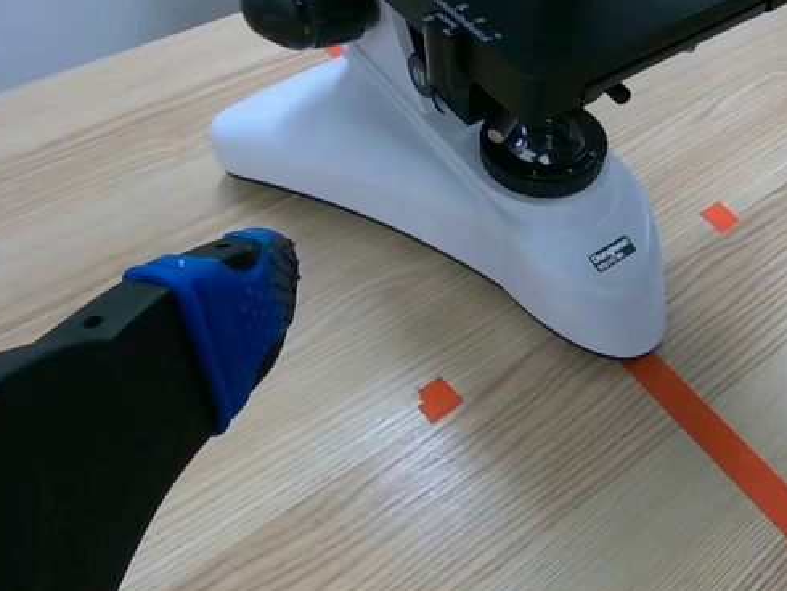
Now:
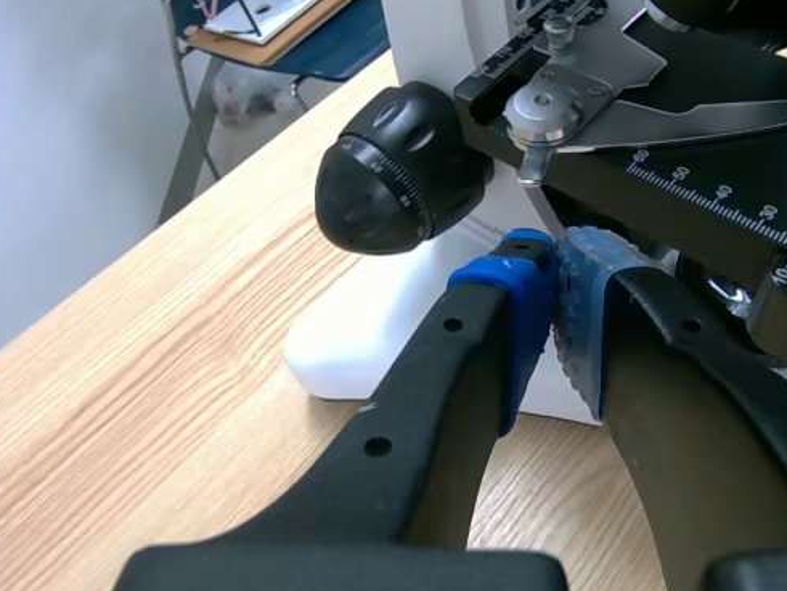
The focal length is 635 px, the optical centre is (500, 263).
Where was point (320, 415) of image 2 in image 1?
[228, 189]
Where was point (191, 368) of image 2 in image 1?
[145, 137]
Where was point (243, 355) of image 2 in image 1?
[187, 138]
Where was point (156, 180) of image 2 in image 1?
hidden
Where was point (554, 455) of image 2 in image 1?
[383, 256]
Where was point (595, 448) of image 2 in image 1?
[416, 260]
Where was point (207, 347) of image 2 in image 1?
[163, 127]
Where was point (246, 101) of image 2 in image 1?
hidden
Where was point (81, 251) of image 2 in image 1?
hidden
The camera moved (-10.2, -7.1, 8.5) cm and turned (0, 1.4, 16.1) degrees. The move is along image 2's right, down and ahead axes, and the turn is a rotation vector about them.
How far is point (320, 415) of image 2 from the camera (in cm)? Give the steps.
Same point in image 1: (228, 189)
Lens distortion: small
Corrected for the turn = (228, 189) rotated by (0, -1.4, -16.1) degrees = (200, 270)
Parallax in y = 270 − 415 = -145 px
Pixels from centre = 270 − 263 = 7 px
Depth = (focal length × move down − pixels from centre × move ahead) / parallax = (635 × (-7.1) − 7 × 8.5) / (-145) = (-4508.5 − 59.5) / (-145) = -4568 / (-145) = 31.5 cm
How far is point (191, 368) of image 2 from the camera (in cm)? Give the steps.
Same point in image 1: (145, 137)
Lens distortion: small
Corrected for the turn = (145, 137) rotated by (0, -1.4, -16.1) degrees = (103, 242)
Parallax in y = 242 − 368 = -126 px
Pixels from centre = 242 − 263 = -21 px
Depth = (focal length × move down − pixels from centre × move ahead) / parallax = (635 × (-7.1) − (-21) × 8.5) / (-126) = (-4508.5 − (-178.5)) / (-126) = -4330 / (-126) = 34.4 cm
